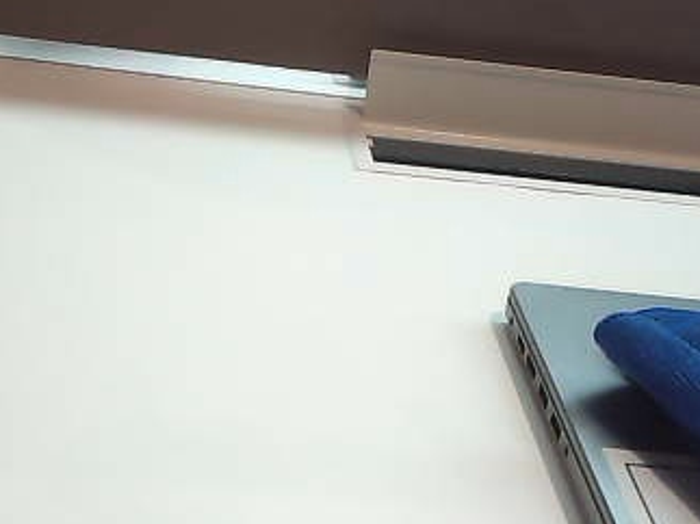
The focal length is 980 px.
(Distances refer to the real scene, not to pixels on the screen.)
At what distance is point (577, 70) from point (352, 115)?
19.1 centimetres

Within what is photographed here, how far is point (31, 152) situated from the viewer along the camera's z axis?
25.03 inches

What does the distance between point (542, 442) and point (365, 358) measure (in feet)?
0.293

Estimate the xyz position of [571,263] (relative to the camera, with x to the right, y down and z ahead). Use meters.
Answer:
(0.132, 0.000, 0.598)

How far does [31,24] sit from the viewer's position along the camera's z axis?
2.614 ft

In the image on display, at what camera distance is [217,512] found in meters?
0.355

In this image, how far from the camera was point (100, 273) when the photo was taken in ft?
1.642

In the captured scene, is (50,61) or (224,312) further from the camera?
(50,61)

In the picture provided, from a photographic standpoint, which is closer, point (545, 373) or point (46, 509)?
point (46, 509)

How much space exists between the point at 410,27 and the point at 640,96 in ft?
0.620

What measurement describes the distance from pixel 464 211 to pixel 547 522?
30.2 centimetres

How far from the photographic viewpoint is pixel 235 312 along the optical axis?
48.3cm

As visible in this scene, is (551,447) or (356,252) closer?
(551,447)

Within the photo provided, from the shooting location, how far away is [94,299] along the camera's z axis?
0.474 m

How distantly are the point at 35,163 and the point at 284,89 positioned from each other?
0.287 metres

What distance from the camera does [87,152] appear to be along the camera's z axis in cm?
65.0

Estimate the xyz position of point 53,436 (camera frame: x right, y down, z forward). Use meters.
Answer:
(-0.115, 0.068, 0.379)

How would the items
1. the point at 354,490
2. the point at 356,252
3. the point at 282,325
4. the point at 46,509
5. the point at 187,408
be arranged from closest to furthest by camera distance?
the point at 46,509 → the point at 354,490 → the point at 187,408 → the point at 282,325 → the point at 356,252

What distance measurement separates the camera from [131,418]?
0.395 meters

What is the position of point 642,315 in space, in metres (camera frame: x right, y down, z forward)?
(0.129, 0.023, 0.446)

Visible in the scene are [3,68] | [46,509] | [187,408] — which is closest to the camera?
[46,509]

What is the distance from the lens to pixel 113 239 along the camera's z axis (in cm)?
53.6

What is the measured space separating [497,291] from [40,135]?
0.335m
